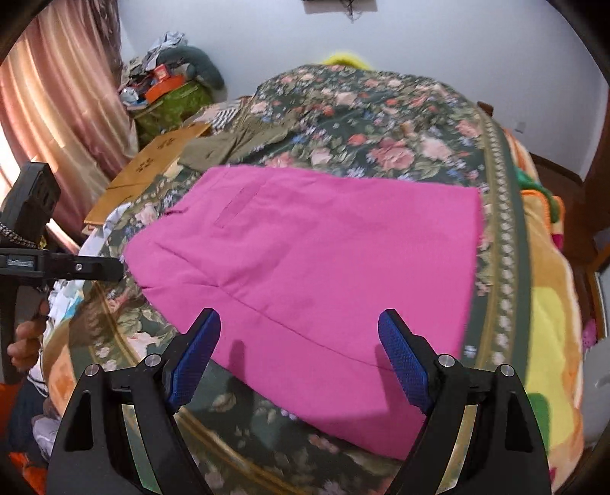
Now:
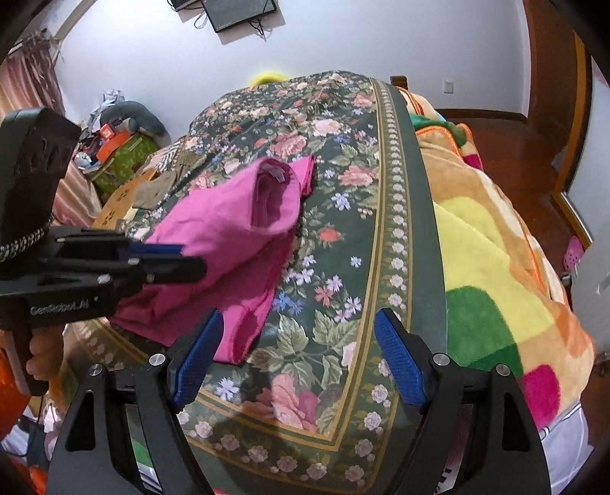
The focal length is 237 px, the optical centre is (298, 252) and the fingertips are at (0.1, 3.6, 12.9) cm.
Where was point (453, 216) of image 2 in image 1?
[539, 309]
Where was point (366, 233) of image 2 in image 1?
[479, 315]
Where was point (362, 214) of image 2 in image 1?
[480, 291]
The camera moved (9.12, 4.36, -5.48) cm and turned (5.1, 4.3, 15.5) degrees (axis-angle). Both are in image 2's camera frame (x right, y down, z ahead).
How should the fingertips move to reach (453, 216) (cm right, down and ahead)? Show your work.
Same point in image 1: (539, 309)
Lens distortion: too large to triangulate
Depth ≈ 21.3 cm
Right of the camera ≈ 16.7 cm
Down from the camera ≈ -3.9 cm
From the fingertips = (right, down, depth) - fingertips = (16.7, -3.9, 21.3) - (0.1, 3.6, 12.9) = (16.6, -7.5, 8.4) cm
Between the fingers? no
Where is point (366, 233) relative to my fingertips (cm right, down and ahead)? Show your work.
Same point in image 1: (479, 315)
Lens distortion: too large to triangulate
Depth ≈ 21.4 cm
Right of the camera ≈ 6.4 cm
Down from the camera ≈ -1.8 cm
From the fingertips = (right, down, depth) - fingertips = (6.4, -1.8, 21.4) - (0.1, 3.6, 12.9) = (6.3, -5.4, 8.5) cm
Between the fingers? no
